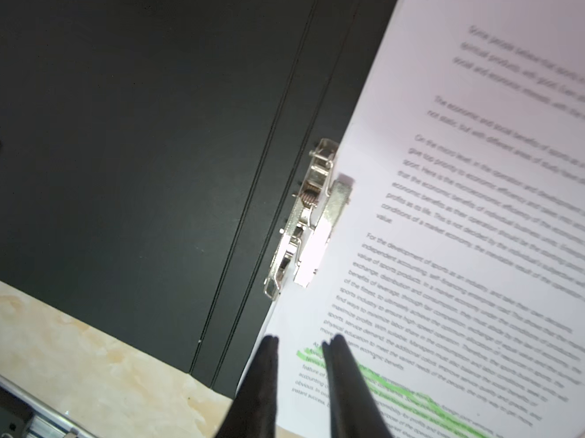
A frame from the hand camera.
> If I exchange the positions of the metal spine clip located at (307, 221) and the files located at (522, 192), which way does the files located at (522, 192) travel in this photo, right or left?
left
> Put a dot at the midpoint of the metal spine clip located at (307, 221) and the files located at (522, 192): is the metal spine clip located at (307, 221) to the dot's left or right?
left
